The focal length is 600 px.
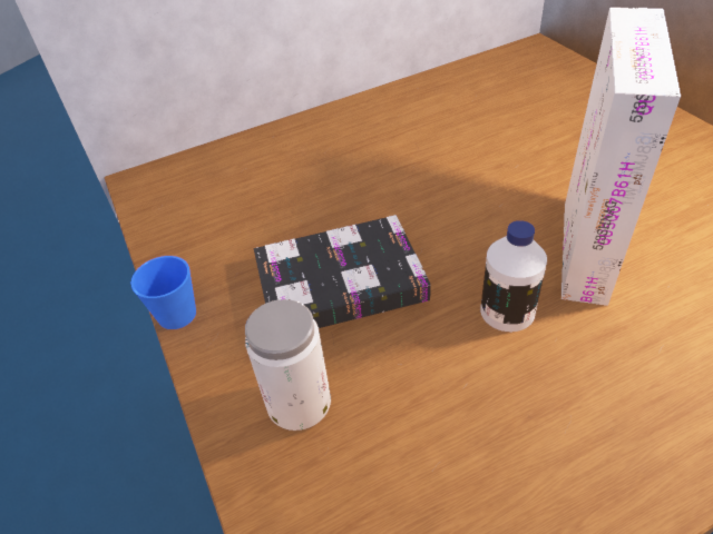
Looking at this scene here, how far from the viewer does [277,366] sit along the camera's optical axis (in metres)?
0.592

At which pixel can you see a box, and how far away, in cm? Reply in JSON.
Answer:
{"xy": [617, 150], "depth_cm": 62.7}

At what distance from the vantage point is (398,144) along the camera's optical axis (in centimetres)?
107.8

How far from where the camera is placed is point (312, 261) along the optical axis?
833mm

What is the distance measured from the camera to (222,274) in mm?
875

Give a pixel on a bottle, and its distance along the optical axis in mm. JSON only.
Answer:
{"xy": [513, 279], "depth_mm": 699}

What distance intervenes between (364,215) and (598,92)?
1.248 ft

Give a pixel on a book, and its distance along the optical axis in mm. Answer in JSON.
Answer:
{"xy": [345, 272], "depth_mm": 815}

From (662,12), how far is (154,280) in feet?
2.319

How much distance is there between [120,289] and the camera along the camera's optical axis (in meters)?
1.737

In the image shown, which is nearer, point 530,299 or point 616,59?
point 616,59

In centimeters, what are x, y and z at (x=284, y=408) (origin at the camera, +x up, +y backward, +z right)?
(-15.5, -64.9, -7.8)

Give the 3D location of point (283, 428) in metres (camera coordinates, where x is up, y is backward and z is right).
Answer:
(-0.188, -0.689, -0.085)

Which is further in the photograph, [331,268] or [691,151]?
[691,151]

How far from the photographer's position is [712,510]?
1.957 feet

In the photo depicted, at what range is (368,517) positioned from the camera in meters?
0.611

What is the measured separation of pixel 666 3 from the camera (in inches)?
40.87

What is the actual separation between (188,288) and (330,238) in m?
0.213

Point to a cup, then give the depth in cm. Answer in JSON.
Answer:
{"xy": [163, 282], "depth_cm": 81.6}

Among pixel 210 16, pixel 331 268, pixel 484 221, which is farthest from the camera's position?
pixel 210 16

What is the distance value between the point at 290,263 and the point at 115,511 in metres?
0.805
